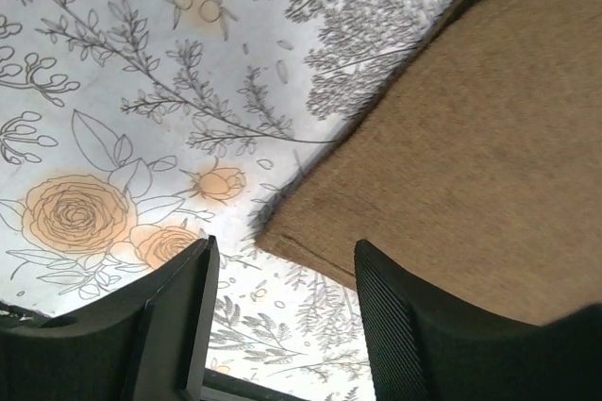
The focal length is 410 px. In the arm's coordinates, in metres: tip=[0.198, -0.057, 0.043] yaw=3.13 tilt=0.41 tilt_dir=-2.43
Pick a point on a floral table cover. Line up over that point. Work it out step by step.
Floral table cover: at (125, 96)
Spot straight below the gripper: (260, 190)
Offset right in the picture: about -0.046 m
Offset up in the picture: about 0.047 m
Picture right, in the arm's axes = (cos(yaw), sin(yaw)) = (cos(3.13), sin(3.13)) = (-1.000, 0.012)
Picture up, in the arm's axes = (-sin(yaw), cos(yaw)) = (-0.012, -1.000)
Move = offset right * picture right + offset up * picture up = -0.046 * (-1.000, 0.012) + 0.047 * (-0.012, -1.000) = (0.045, -0.048) m
Target = tip + move = (0.198, -0.057) + (0.045, -0.048) = (0.243, -0.105) m
Length of the move = sqrt(0.045^2 + (-0.048)^2) = 0.066 m
Lined up already (within 0.02 m)? 0.066 >= 0.02, so no
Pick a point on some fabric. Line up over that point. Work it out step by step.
Fabric: at (506, 176)
Spot straight below the gripper: (260, 190)
Offset right in the picture: about 0.136 m
Offset up in the picture: about -0.017 m, ignoring height (the point only appears above the landing spot because of the viewpoint)
Picture right, in the arm's axes = (cos(yaw), sin(yaw)) = (cos(3.13), sin(3.13)) = (-1.000, 0.012)
Picture up, in the arm's axes = (-sin(yaw), cos(yaw)) = (-0.012, -1.000)
Move = offset right * picture right + offset up * picture up = 0.136 * (-1.000, 0.012) + (-0.017) * (-0.012, -1.000) = (-0.136, 0.019) m
Target = tip + move = (0.198, -0.057) + (-0.136, 0.019) = (0.062, -0.038) m
Length of the move = sqrt((-0.136)^2 + 0.019^2) = 0.137 m
Lined up already (within 0.02 m)? 0.137 >= 0.02, so no
